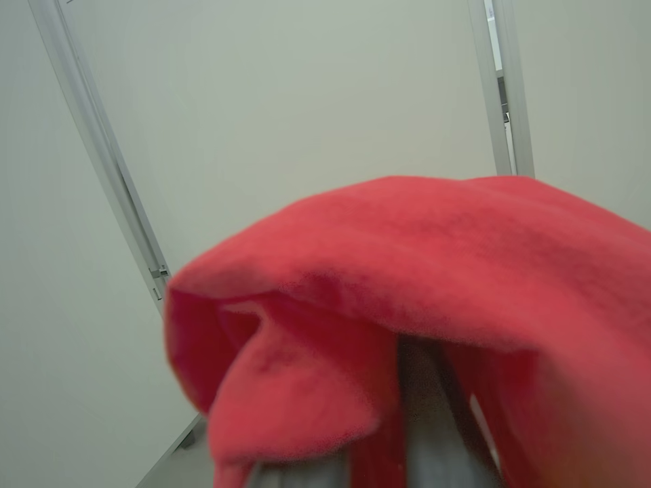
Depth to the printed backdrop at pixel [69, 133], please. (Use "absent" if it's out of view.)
absent
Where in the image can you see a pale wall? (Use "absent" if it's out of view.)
[338, 102]
